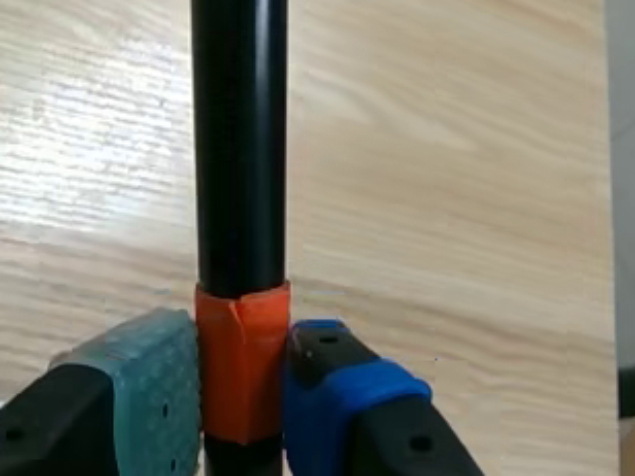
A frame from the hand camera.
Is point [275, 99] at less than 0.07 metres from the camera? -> No.
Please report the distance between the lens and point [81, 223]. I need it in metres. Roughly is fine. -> The picture puts point [81, 223] at a depth of 0.30 metres.
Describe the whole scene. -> A gripper with two differently coloured fingertips, one pale teal and one blue, is closed around an orange band on a black rod. Behind it is a light wood-grain surface with a bright reflection on the left. A strip of grey is visible along the right edge.
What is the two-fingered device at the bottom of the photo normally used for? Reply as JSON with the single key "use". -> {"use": "gripping and holding objects"}
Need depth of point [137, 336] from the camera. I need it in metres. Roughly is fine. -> Looking through the camera, point [137, 336] is about 0.11 metres away.
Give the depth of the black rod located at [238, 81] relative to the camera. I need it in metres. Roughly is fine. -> The camera depth at the black rod located at [238, 81] is 0.11 metres.
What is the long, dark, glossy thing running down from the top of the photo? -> A black rod or tube
